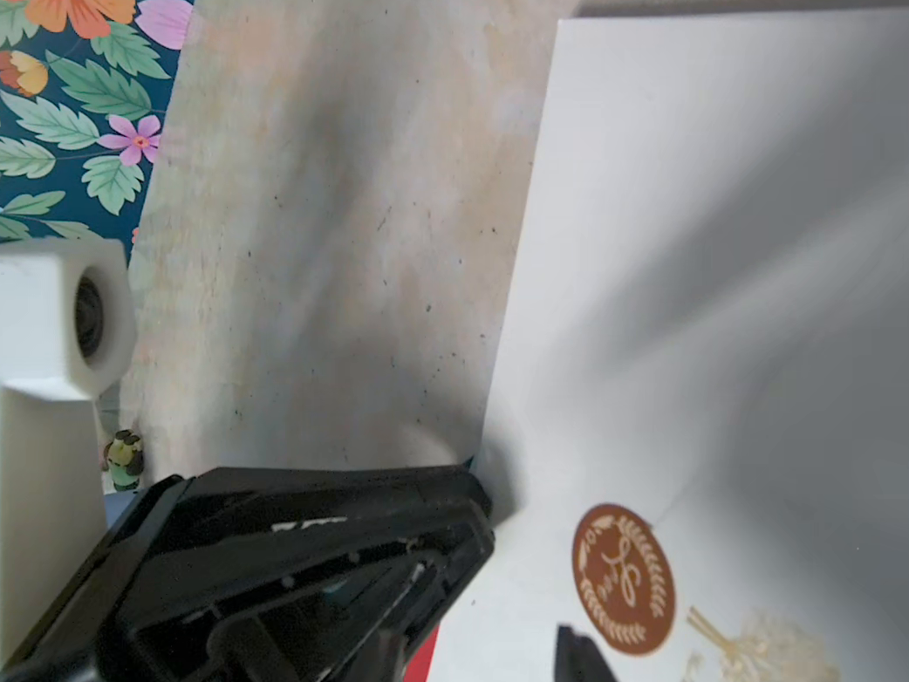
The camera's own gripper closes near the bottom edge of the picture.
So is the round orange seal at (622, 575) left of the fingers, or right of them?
Right
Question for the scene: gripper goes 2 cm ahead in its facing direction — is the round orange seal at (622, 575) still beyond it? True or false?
True
